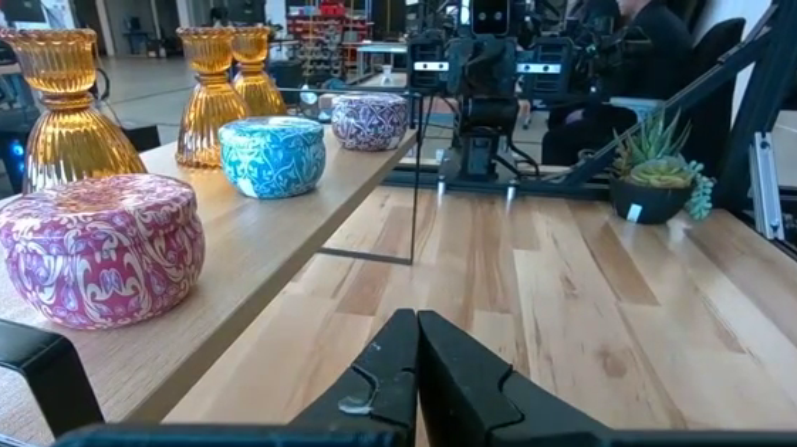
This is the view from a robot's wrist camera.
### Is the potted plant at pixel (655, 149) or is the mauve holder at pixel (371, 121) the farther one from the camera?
The more distant is the potted plant.

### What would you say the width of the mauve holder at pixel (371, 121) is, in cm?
Probably around 4.4 centimetres.

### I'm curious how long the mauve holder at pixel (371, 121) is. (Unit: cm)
Somewhere around 6.2 centimetres.

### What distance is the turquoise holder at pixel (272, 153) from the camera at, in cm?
Around 26.3 centimetres.

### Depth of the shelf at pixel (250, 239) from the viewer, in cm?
Roughly 23.0 centimetres.

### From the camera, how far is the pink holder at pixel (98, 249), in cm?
It's about 14.0 centimetres away.

